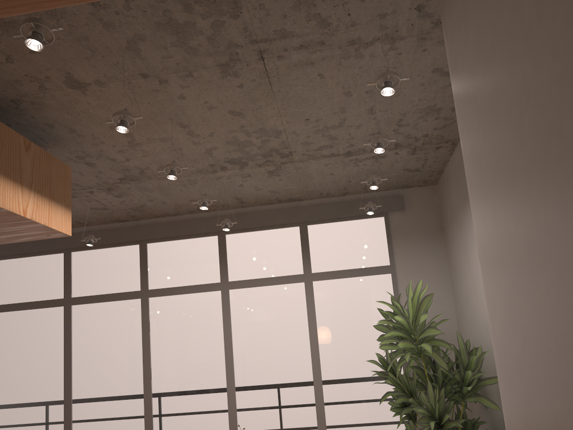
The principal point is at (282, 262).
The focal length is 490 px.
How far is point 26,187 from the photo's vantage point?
3.40m

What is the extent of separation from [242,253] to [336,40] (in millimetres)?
3400

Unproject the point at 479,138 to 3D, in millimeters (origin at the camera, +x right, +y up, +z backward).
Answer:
(657, 415, -1647)

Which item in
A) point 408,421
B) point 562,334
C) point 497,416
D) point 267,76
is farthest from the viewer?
point 408,421

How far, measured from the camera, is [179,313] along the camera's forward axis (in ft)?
19.8

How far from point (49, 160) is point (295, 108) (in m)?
1.90

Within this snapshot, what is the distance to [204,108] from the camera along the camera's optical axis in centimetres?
366

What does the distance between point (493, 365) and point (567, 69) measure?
3749 millimetres

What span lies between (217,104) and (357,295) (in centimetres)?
296

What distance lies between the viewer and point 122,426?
5878 mm

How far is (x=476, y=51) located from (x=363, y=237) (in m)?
4.32

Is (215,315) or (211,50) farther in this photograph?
(215,315)

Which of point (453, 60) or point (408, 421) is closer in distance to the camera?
point (453, 60)

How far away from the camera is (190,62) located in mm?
3090

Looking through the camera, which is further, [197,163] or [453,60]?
[197,163]

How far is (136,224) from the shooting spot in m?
6.31

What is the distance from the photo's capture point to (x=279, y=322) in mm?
5841

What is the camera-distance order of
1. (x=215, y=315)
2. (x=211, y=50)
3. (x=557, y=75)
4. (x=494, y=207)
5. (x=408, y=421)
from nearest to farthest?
(x=557, y=75) → (x=494, y=207) → (x=211, y=50) → (x=408, y=421) → (x=215, y=315)

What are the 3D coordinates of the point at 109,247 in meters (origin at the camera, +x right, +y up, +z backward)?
(-2.20, 0.20, -6.29)

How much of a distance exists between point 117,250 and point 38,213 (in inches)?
110

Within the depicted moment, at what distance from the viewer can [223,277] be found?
19.8 ft

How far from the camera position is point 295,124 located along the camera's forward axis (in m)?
4.03

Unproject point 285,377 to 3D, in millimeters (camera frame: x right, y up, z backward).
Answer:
(31, -1327, -5719)
